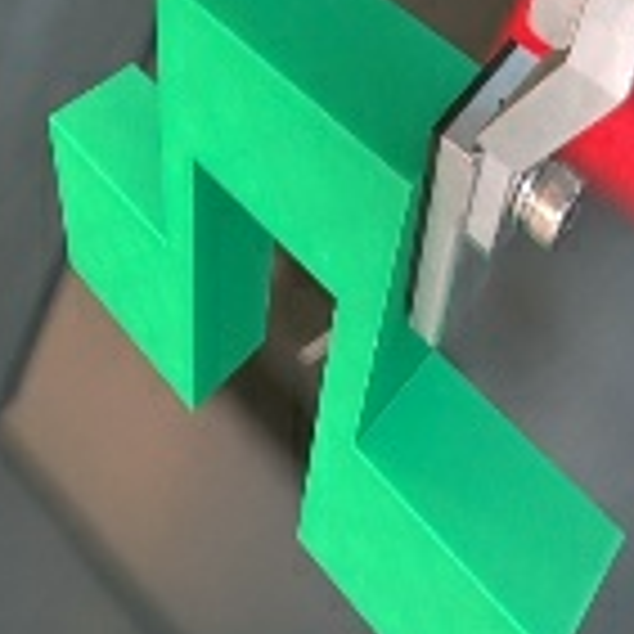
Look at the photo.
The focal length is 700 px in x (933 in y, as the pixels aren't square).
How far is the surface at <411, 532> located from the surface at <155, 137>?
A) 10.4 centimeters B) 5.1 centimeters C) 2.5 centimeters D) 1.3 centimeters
A
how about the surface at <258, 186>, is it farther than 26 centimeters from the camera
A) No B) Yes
A
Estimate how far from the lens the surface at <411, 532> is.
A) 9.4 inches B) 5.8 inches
B
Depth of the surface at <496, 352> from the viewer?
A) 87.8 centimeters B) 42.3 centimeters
B
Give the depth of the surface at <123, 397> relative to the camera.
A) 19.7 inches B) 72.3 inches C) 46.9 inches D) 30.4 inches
A
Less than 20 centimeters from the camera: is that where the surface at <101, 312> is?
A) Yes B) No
B
